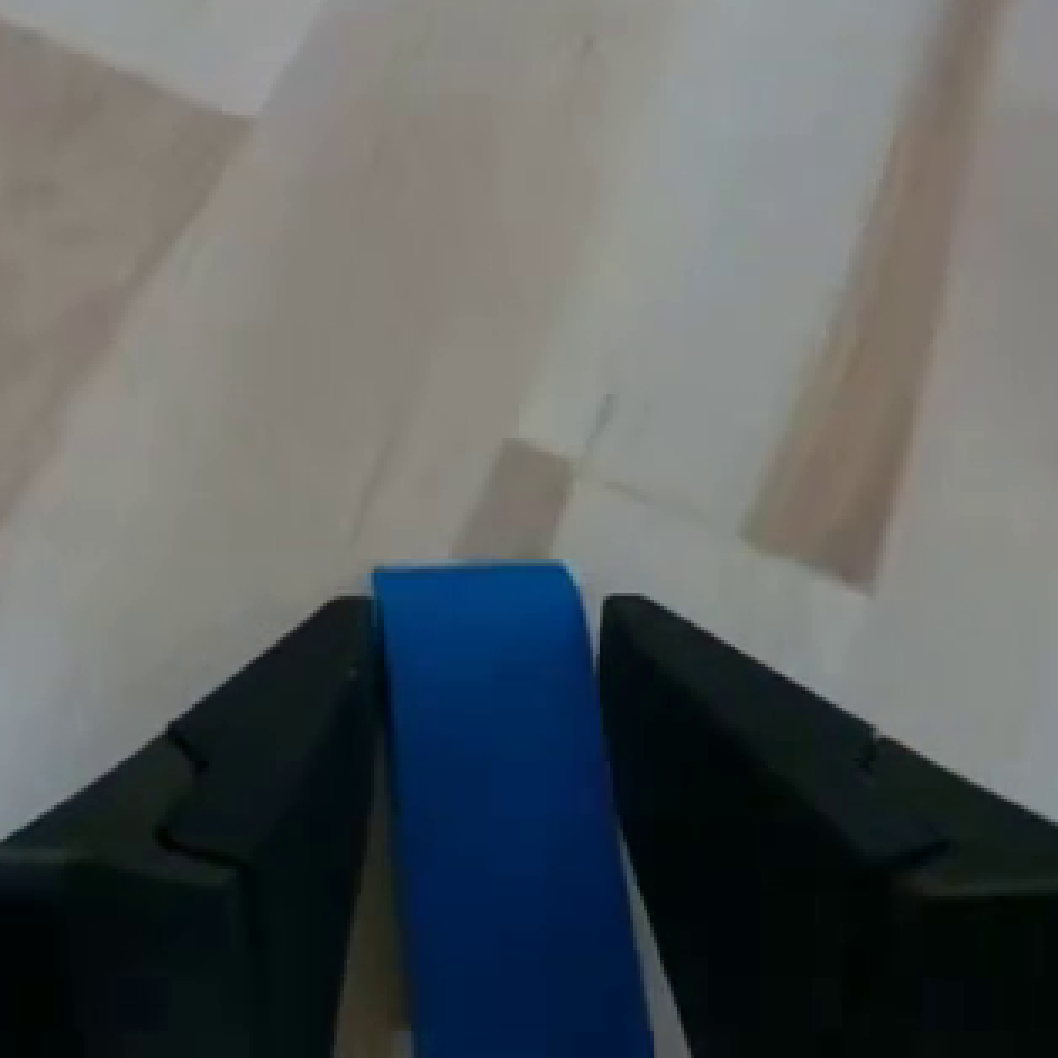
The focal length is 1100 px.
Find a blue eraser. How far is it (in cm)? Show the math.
Pixel: (513, 901)
Endpoints: (395, 825), (610, 803)
Size in the image = sqrt((610 - 395)**2 + (825 - 803)**2) = 216 px
Physical size ~ 1.8 cm
Distance = focal length * physical size / size in the image = 1100 * 1.8 / 216 = 9.2 cm
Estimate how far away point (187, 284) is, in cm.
12.1
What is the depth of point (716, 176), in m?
0.133
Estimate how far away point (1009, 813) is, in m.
0.064
